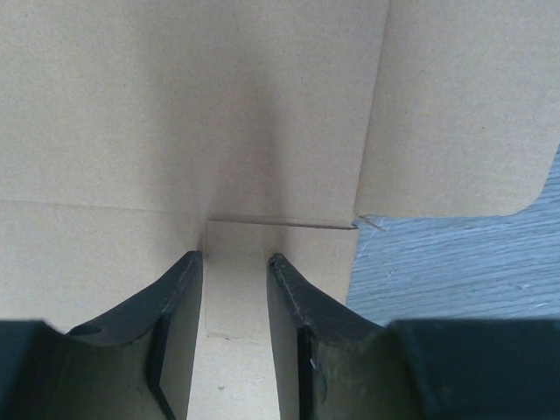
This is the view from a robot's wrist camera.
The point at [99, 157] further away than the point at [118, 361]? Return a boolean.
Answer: true
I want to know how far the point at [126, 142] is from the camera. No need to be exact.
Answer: approximately 13 cm
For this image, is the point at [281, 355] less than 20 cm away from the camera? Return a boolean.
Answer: true
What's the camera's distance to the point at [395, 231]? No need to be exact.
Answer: approximately 15 cm
